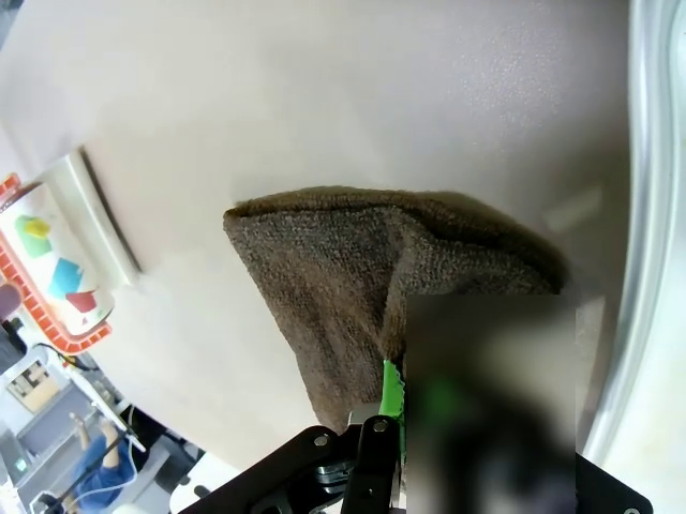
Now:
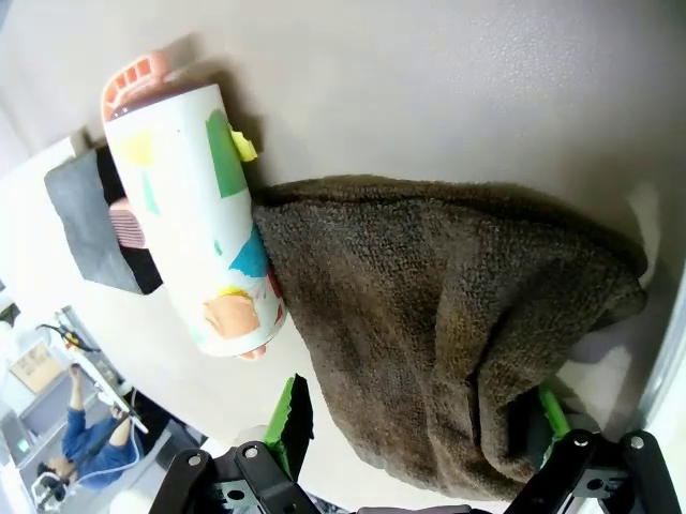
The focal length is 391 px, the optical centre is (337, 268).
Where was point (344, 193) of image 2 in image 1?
[318, 201]
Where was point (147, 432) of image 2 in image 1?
[144, 450]
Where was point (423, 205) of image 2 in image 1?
[386, 212]
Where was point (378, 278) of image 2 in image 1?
[350, 279]
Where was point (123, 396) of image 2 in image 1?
[120, 415]
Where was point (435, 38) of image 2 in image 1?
[395, 60]
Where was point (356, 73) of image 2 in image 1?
[327, 95]
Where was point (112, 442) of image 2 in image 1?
[105, 464]
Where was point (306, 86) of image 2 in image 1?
[283, 108]
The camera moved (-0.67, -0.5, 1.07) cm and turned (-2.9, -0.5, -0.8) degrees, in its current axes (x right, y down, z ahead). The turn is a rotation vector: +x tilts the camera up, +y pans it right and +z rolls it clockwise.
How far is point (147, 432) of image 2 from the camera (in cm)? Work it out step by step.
Same point in image 1: (144, 450)
Lens distortion: too large to triangulate
Estimated depth ~ 196.4 cm
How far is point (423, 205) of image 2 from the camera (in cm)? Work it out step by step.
Same point in image 1: (386, 212)
Lens distortion: small
Without the rotation = (386, 212) rotated by (2.9, 0.5, 0.8) degrees = (391, 192)
Parallax in x = 391 - 423 = -32 px
Pixels from centre = 391 - 337 = 54 px
Depth = (focal length * move right - pixels from centre * move ahead) / parallax = (391 * (-0.67) - 54 * 1.07) / (-32) = (-261.97 - 57.78) / (-32) = -319.75 / (-32) = 10.0 cm
